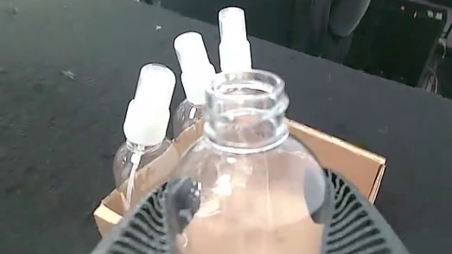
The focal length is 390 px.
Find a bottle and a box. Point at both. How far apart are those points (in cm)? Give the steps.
Bottle: at (254, 231), depth ≈ 10.1 cm
Box: at (361, 167), depth ≈ 30.9 cm
Difference across the image ≈ 7.7 cm
Depth difference = 30.9 - 10.1 = 20.8 cm
Total distance = √(difference across the image² + depth difference²) = √(7.7² + 20.8²) = 22.2 cm
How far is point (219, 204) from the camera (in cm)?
10.3
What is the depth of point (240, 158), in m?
0.105
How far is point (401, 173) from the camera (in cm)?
35.0
